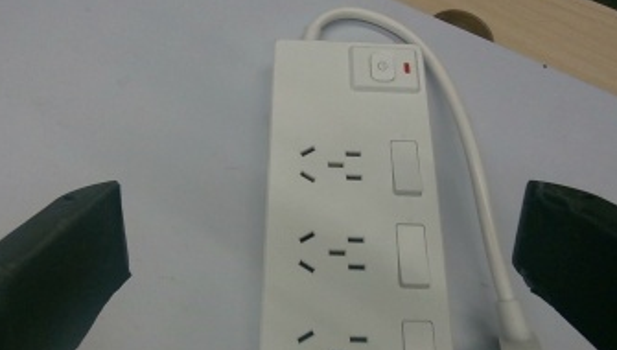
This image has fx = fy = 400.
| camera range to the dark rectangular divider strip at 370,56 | Dark rectangular divider strip not found. |
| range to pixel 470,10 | 299 millimeters. |
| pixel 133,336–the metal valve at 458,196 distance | No metal valve in this image. |
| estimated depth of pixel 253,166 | 225 millimeters. |
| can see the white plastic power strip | 1. |
